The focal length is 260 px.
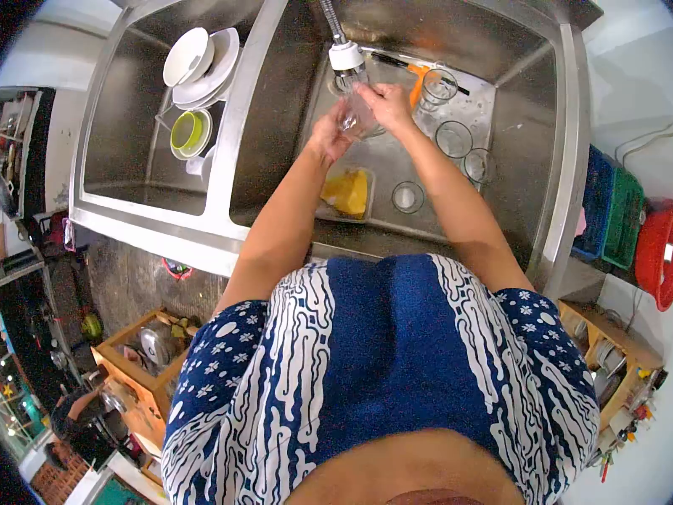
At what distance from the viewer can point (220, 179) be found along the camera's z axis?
37.8cm

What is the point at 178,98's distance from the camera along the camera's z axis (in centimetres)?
53.3

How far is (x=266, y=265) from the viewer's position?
12.23 inches

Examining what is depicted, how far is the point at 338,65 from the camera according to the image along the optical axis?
310 mm

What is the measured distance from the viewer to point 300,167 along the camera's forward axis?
37.5cm

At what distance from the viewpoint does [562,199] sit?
11.70 inches

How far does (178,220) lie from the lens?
398mm

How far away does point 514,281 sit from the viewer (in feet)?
0.784

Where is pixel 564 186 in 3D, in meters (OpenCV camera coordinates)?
(0.371, -0.112, 0.291)

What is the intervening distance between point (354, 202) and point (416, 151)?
22.8 cm

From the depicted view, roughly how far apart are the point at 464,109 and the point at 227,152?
0.580 metres

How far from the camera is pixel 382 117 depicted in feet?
1.150

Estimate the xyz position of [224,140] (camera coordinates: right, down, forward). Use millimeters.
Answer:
(-181, -179, 362)

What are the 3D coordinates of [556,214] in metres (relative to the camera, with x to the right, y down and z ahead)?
(0.359, -0.065, 0.308)
